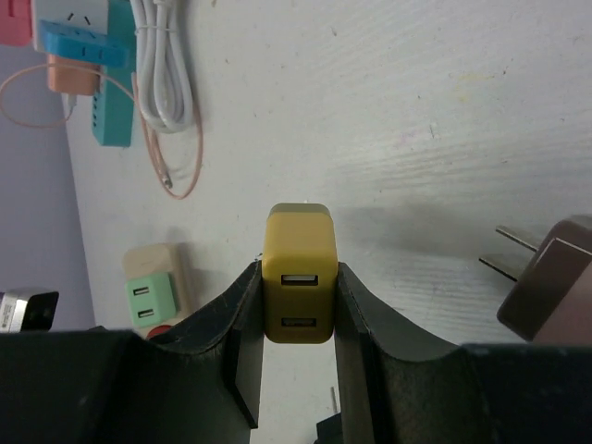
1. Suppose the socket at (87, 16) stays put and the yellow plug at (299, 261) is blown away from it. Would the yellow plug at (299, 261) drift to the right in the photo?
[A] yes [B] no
[A] yes
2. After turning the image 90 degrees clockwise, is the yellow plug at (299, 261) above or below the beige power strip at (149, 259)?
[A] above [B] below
[B] below
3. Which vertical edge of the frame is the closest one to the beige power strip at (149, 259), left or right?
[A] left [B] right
[A] left
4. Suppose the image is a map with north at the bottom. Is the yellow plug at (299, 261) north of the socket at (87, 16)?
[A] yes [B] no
[A] yes
